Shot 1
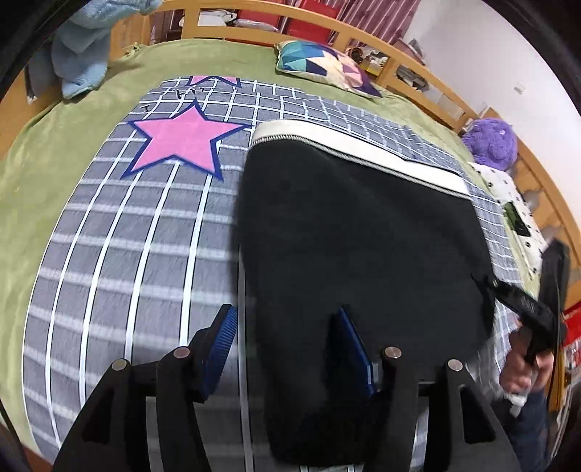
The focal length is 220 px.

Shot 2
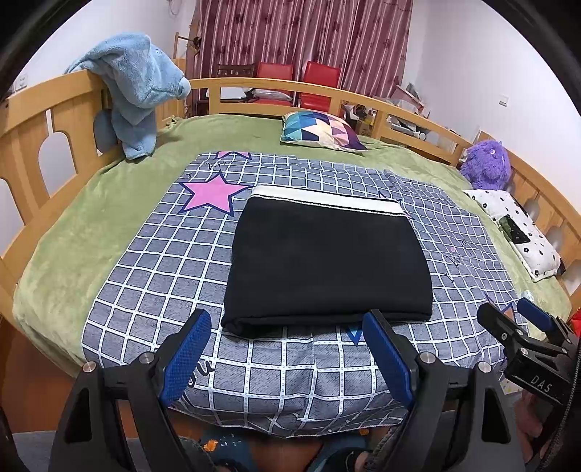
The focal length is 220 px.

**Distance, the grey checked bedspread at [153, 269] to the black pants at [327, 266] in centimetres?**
27.6

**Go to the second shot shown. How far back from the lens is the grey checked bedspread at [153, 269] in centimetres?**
31.8

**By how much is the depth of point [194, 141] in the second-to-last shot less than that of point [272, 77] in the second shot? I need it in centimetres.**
151.9

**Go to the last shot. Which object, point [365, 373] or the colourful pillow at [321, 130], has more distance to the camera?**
colourful pillow at [321, 130]

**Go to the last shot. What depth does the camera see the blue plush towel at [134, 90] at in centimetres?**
42.4

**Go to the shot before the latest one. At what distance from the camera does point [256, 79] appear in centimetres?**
43.9

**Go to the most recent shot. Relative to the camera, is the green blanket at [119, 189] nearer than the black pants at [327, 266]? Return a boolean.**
False

